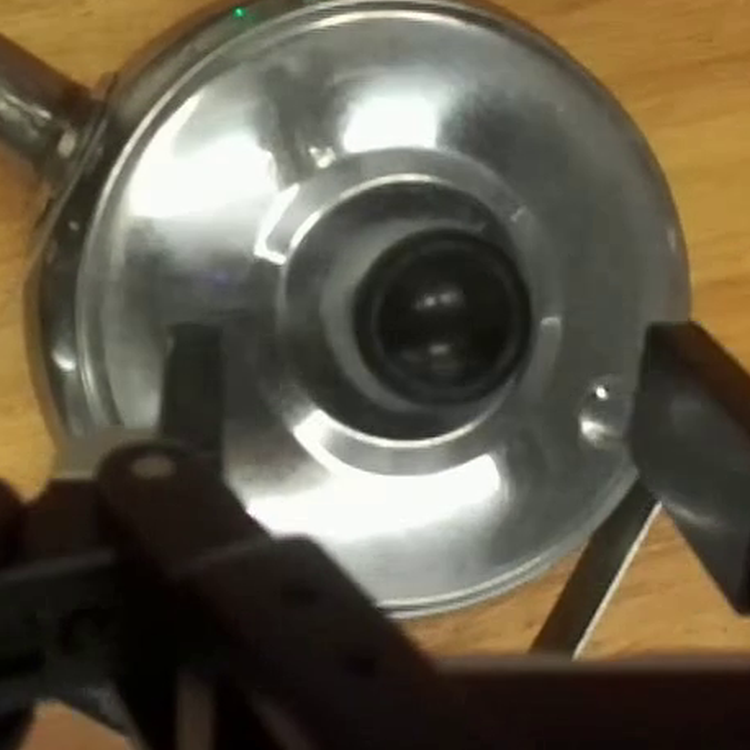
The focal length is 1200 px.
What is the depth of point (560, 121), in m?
0.19
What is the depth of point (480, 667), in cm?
9.7
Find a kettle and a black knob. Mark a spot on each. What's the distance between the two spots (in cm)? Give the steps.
Kettle: pixel (356, 184), depth ≈ 17.7 cm
Black knob: pixel (444, 323), depth ≈ 17.1 cm
Difference across the image ≈ 2.3 cm
Depth difference = 17.7 − 17.1 = 0.6 cm
Total distance = √(difference across the image² + depth difference²) = √(2.3² + 0.6²) = 2.4 cm
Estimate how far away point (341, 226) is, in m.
0.17
